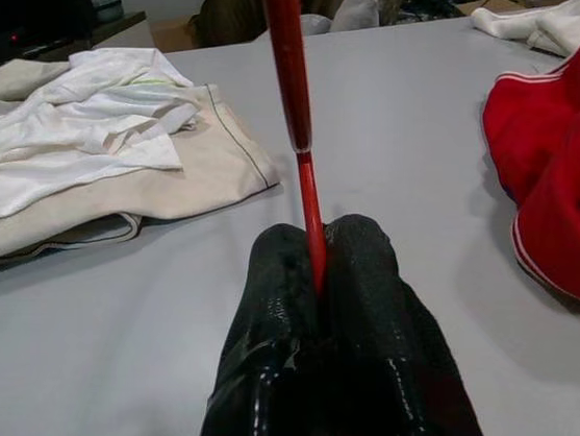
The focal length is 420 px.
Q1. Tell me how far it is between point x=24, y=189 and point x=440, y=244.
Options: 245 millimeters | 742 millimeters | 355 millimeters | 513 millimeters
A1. 245 millimeters

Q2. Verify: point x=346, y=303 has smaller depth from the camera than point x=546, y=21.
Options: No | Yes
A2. Yes

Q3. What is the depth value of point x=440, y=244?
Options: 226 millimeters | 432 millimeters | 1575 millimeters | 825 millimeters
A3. 226 millimeters

